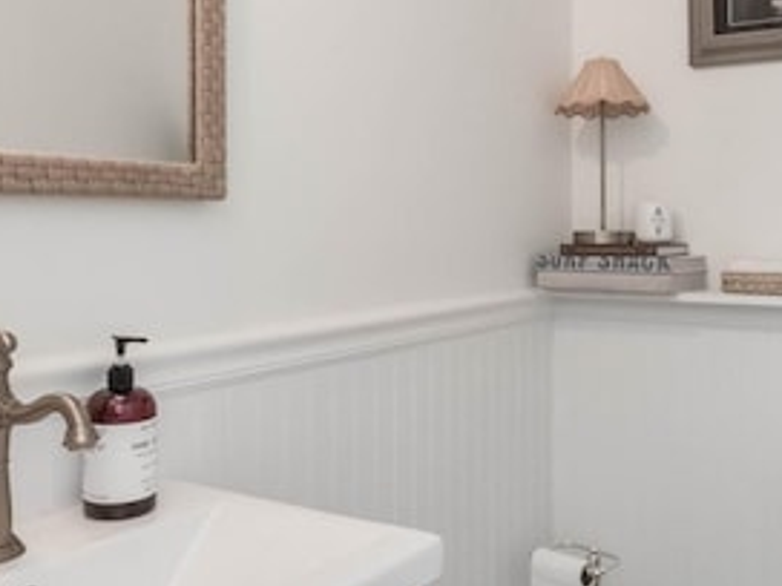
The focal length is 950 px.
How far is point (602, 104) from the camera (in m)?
1.902
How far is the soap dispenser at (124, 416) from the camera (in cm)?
101.4
